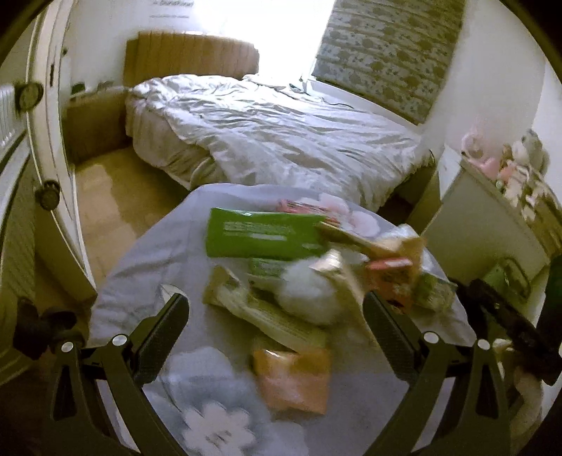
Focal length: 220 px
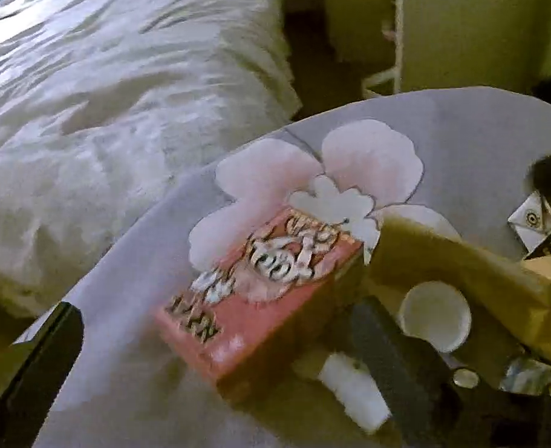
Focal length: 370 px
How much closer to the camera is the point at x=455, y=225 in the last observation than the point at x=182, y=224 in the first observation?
70 mm

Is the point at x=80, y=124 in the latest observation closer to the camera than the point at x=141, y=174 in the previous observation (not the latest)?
Yep

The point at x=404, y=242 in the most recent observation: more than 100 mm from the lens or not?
Yep

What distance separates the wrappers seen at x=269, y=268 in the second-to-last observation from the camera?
Approximately 245 mm

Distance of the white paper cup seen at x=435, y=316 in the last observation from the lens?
Approximately 157 mm

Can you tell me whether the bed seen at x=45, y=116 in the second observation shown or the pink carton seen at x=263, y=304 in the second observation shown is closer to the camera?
The pink carton

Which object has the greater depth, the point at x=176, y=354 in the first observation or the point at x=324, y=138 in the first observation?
The point at x=324, y=138 in the first observation

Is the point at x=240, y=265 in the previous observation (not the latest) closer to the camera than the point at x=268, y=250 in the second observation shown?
Nope

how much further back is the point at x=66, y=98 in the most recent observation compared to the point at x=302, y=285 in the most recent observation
Approximately 339 mm

